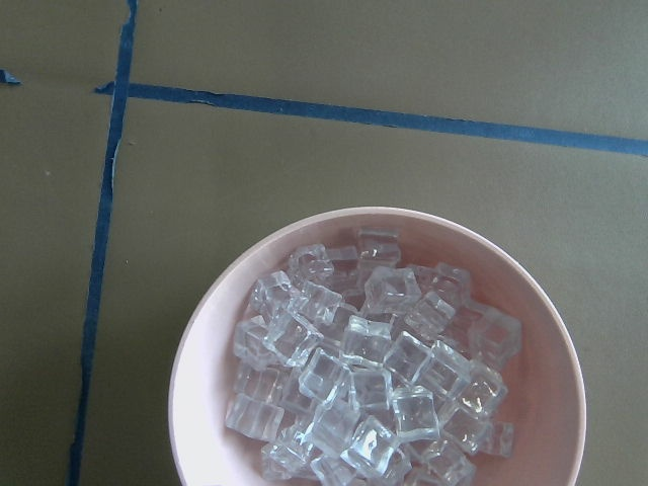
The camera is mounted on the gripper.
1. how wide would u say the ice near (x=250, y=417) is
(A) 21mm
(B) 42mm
A
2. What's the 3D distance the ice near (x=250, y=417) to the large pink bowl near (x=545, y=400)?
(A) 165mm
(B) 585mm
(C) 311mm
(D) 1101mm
A
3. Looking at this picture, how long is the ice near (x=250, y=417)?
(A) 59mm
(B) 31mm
B
